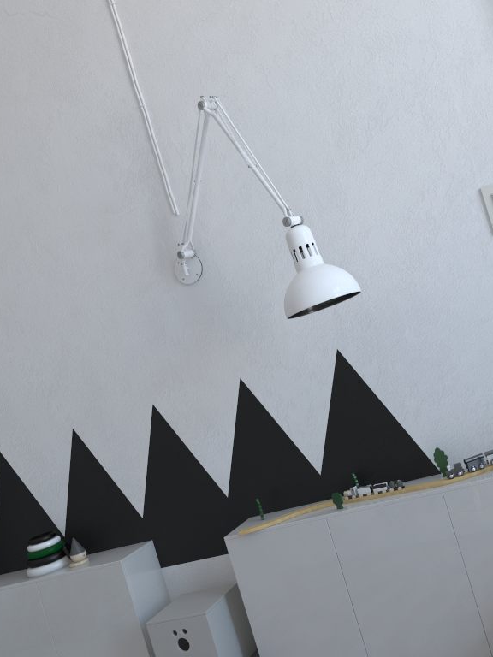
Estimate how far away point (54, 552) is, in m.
2.386
